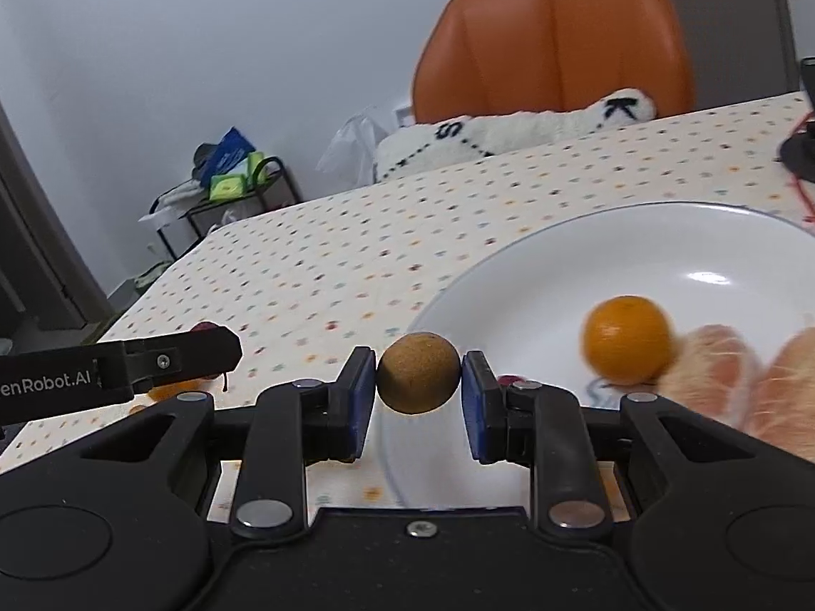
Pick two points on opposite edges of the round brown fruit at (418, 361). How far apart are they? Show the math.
Actual size ~ 2.1 cm
Endpoints: (418, 333), (418, 414)
Size in pixels = 414 - 333 = 81 px
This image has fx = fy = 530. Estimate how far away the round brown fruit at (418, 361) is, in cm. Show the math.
Depth = focal length * actual size / size in pixels = 530 * 2.1 / 81 = 13.7 cm
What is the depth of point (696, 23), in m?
1.405
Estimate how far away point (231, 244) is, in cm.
57.0
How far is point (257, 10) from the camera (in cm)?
171.5
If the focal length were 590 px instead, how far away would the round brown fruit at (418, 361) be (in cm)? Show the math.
Depth = focal length * actual size / size in pixels = 590 * 2.1 / 81 = 15.3 cm
